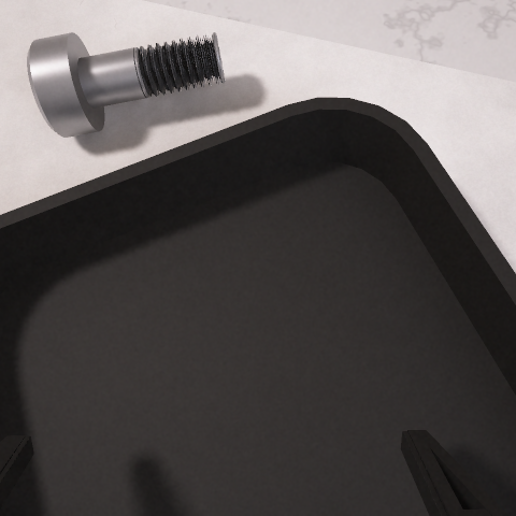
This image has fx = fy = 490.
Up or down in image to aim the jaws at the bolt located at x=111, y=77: up
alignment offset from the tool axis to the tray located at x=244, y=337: 0.007 meters right, 0.006 meters up
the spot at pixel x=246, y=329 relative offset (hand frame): 0.007 meters right, 0.008 meters up, 0.048 meters forward
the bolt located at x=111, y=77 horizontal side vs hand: left
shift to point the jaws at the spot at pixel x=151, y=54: 0.030 meters left, 0.099 meters up
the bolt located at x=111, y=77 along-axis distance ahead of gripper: 0.096 meters
